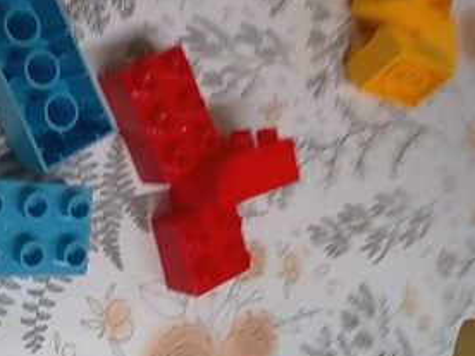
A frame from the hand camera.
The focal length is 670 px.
### If a laser dot intended for the blue lego at x=18, y=42 fell on the red lego at x=155, y=102, would the dot be off to the left or right of where it should be? Answer in JSON.
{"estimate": "right"}

### Which way should the camera pan to bring the blue lego at x=18, y=42 to the centre of the view, right or left? Answer in JSON.
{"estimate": "left"}

### What sign is the red lego at x=155, y=102's horizontal offset from centre if rightward counts as positive, negative or positive? Answer in JSON.
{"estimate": "negative"}

